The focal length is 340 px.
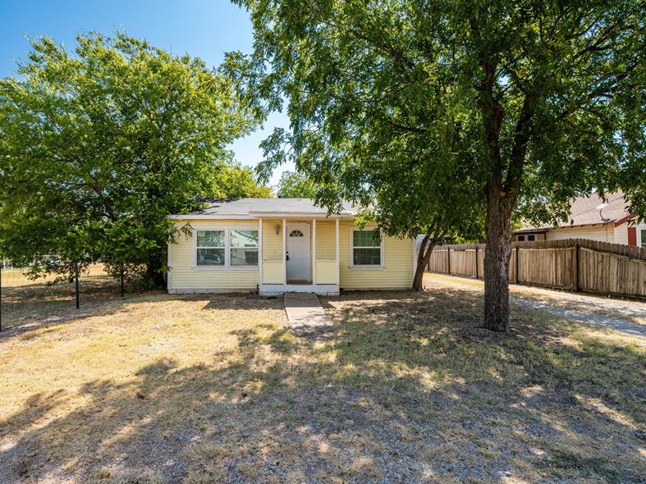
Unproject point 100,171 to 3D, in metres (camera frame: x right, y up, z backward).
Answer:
(-7.44, 2.32, -11.02)

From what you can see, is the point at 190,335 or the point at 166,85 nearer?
the point at 190,335

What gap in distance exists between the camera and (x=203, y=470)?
2486mm

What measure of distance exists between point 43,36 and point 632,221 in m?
18.5

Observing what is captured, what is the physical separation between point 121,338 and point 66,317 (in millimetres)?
3148

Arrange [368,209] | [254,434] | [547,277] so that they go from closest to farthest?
1. [254,434]
2. [368,209]
3. [547,277]

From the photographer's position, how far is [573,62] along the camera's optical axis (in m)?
5.50

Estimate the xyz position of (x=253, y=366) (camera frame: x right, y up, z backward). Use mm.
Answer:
(-1023, -1802, -4810)

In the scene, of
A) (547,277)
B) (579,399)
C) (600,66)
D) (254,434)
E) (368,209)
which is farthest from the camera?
(547,277)

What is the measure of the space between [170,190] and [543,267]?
14.6 m

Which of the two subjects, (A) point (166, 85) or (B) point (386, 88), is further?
(A) point (166, 85)

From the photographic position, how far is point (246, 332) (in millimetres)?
6640

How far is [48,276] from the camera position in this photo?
14904mm

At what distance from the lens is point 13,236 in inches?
397

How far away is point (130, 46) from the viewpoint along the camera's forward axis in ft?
43.7

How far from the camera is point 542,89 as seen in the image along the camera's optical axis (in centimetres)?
541

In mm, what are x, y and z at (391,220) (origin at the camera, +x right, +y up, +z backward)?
(1818, 564, -9425)

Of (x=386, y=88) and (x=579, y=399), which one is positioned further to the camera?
(x=386, y=88)

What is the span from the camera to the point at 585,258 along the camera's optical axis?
12.3 metres

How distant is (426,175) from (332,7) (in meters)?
3.19

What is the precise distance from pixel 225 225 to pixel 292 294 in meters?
3.46

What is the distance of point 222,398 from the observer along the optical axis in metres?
3.76

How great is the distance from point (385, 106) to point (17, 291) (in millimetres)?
15369
